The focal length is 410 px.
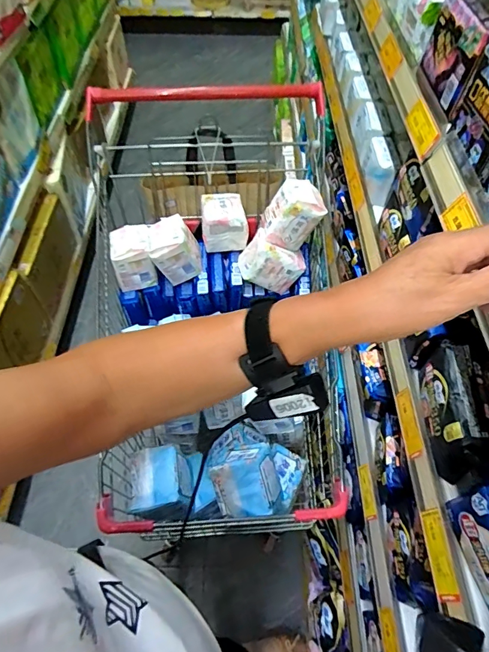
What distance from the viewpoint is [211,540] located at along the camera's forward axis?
125.6 centimetres

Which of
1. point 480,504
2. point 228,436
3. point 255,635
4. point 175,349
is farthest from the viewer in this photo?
point 255,635

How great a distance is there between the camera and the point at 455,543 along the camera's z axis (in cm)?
48.0

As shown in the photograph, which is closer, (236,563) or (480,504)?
(480,504)

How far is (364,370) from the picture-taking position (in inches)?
30.26

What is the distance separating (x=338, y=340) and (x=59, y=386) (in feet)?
0.717

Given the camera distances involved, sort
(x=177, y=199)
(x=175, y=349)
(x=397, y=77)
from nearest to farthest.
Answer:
(x=175, y=349), (x=397, y=77), (x=177, y=199)

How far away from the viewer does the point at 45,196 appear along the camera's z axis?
1530mm

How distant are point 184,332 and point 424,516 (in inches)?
16.21

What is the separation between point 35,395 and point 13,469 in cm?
5.5

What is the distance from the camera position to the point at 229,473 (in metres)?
0.760

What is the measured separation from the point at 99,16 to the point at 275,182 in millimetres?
1761

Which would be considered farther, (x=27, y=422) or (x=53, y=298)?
(x=53, y=298)

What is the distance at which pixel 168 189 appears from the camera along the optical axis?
3.311 feet

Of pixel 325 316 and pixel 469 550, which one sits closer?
pixel 325 316

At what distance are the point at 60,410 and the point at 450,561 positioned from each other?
469 millimetres

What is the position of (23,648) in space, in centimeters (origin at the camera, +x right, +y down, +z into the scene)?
(-11.5, 16.7, 21.5)

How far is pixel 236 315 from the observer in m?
0.338

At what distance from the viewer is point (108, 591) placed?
0.334m

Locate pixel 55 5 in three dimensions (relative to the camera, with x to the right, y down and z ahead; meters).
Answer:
(-0.719, -1.218, 1.573)

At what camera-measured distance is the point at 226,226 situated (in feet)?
3.030

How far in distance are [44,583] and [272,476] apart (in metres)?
0.572

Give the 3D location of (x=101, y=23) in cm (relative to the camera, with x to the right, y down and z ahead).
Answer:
(-70.6, -149.7, 204.4)
